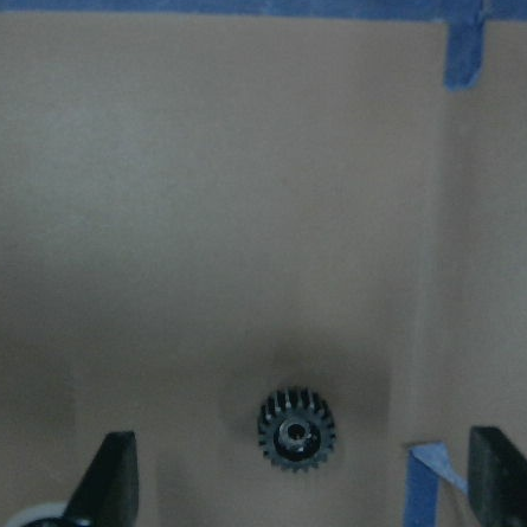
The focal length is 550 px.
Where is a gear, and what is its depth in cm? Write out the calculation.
Position in the image: (296, 425)
Edge pixels: (293, 387), (300, 469)
Apparent size = sqrt((300 - 293)**2 + (469 - 387)**2) = 82 px
Real size ~ 2.2 cm
Depth = focal length * real size / apparent size = 550 * 2.2 / 82 = 14.8 cm
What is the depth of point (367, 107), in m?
0.15
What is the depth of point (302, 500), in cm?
16.6
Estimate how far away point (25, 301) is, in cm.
15.5
